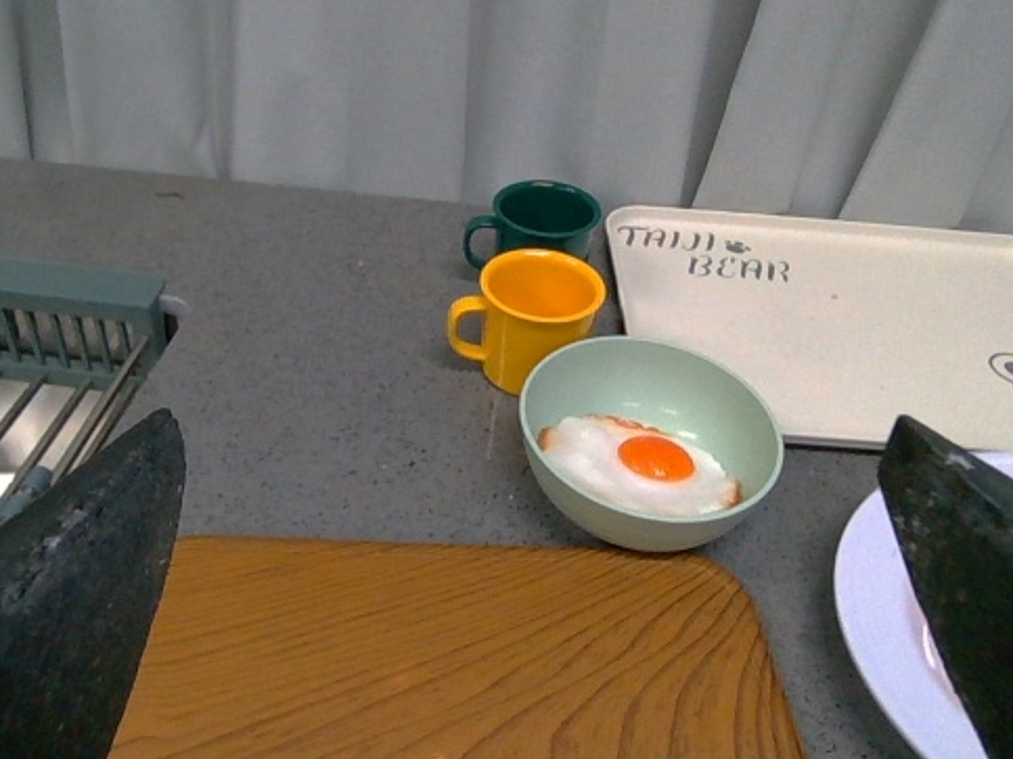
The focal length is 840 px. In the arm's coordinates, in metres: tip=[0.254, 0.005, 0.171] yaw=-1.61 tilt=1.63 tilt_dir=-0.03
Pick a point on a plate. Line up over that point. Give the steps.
Plate: at (880, 613)
Where the gripper would land: below the image
Error right in the image: about 0.188 m
Error up in the image: about 0.183 m
Image right, in the arm's axes = (cos(yaw), sin(yaw)) = (cos(-1.61), sin(-1.61)) = (-0.039, -0.999)
Image up, in the arm's axes = (-sin(yaw), cos(yaw)) = (0.999, -0.039)
Move = error right * image right + error up * image up = 0.188 * (-0.039, -0.999) + 0.183 * (0.999, -0.039) = (0.175, -0.195) m
New position = tip + move = (0.254, 0.005) + (0.175, -0.195) = (0.429, -0.190) m
Length of the move = sqrt(0.175^2 + (-0.195)^2) = 0.262 m
Lined up already (within 0.02 m)? 0.262 >= 0.02, so no
